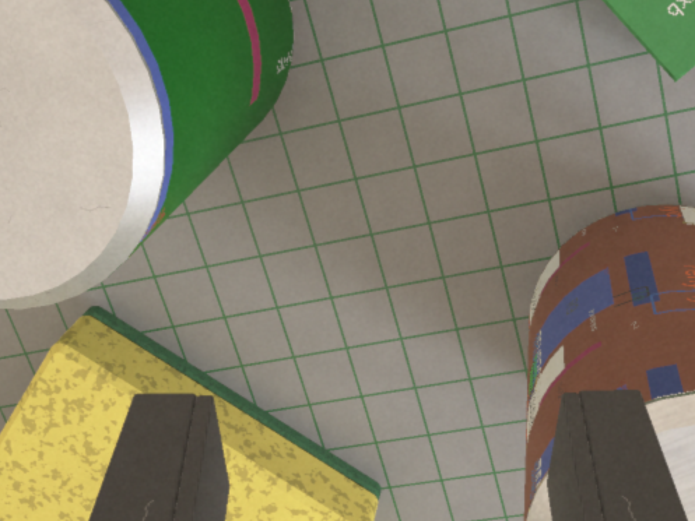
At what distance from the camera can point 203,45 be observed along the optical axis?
0.20 m

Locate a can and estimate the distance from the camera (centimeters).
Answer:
[34, 91], 17.4 centimeters

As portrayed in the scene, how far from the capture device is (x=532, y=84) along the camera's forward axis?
0.877ft

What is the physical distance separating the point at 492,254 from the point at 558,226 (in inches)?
0.83

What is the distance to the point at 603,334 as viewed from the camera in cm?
21.4

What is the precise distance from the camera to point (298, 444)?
1.052 feet

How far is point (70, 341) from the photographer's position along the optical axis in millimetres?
298

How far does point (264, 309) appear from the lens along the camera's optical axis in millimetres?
310

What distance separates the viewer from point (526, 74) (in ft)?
0.88

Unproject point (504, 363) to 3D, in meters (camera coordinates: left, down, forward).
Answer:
(-0.048, 0.032, 0.303)

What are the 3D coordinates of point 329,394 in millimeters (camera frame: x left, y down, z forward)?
(6, 43, 318)

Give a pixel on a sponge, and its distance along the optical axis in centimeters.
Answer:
(270, 463), 30.5 centimeters

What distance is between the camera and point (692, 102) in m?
0.26
